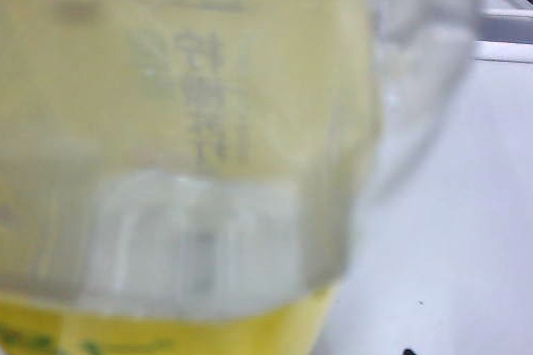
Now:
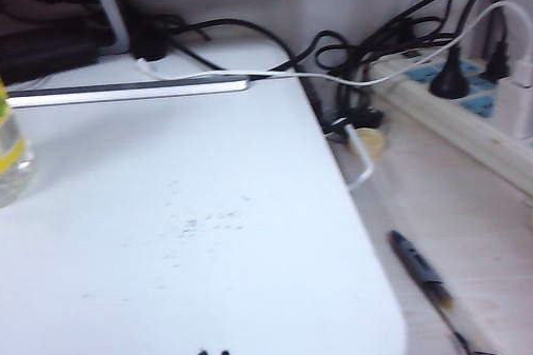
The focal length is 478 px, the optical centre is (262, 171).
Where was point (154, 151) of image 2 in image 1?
[519, 262]
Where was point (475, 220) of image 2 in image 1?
out of view
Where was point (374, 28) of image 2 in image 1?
out of view
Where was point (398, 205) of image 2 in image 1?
out of view
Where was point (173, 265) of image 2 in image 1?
out of view
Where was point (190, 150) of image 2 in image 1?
out of view
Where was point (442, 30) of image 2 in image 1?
out of view
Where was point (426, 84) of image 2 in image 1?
out of view
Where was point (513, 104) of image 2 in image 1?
out of view
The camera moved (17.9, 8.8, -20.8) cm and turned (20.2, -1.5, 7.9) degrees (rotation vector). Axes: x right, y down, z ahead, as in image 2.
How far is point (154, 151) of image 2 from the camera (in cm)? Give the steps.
Same point in image 1: (519, 262)
Lens distortion: small
With the camera's turn undone = (519, 262) rotated by (-20.2, 1.5, -7.9) degrees = (595, 415)
Disparity in x = 595 − 154 = 441 px
Pixels from centre = 595 − 262 = 333 px
Depth = (focal length × move right − pixels from centre × move ahead) ÷ disparity = (478 × 17.9 − 333 × (-20.8)) ÷ 441 = (8556.2 − (-6926.4)) ÷ 441 = 15482.6 ÷ 441 = 35.1 cm
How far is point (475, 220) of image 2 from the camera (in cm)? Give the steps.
Same point in image 1: out of view, so can't triangulate
Depth ≈ 34.6 cm
